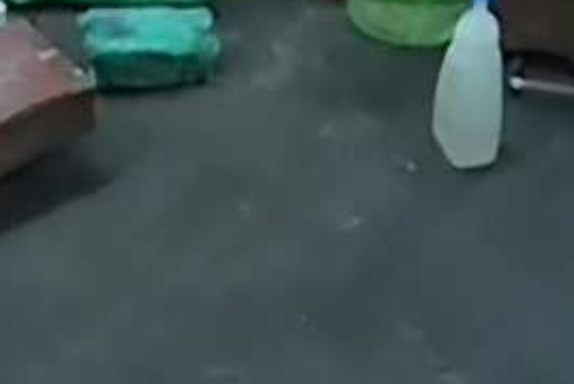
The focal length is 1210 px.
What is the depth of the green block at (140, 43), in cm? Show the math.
Edge pixels: (83, 50), (221, 45)
Actual size: about 6.3 cm
Apparent size = sqrt((221 - 83)^2 + (50 - 45)^2) = 138 px
Distance from the camera = focal length * actual size / apparent size = 1210 * 6.3 / 138 = 55.2 cm
